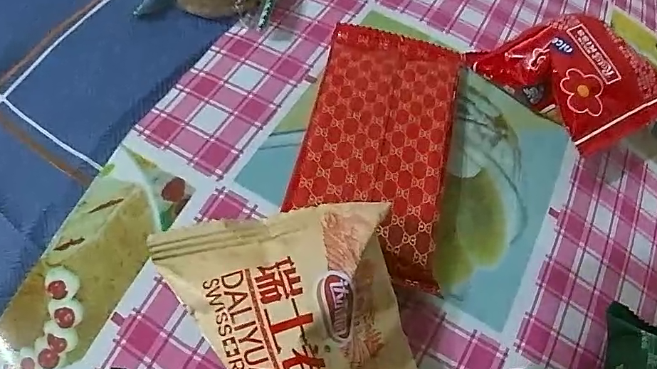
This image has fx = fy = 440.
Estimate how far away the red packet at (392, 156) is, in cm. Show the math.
Physical span ≈ 5.3 cm
Endpoints: (306, 131), (445, 172)
Span in the image = √((445 - 306)² + (172 - 131)²) = 145 px
Depth = focal length × physical span / span in the image = 440 × 5.3 / 145 = 16.1 cm
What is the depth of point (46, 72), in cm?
17.7
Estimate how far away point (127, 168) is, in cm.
16.0
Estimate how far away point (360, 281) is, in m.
0.107
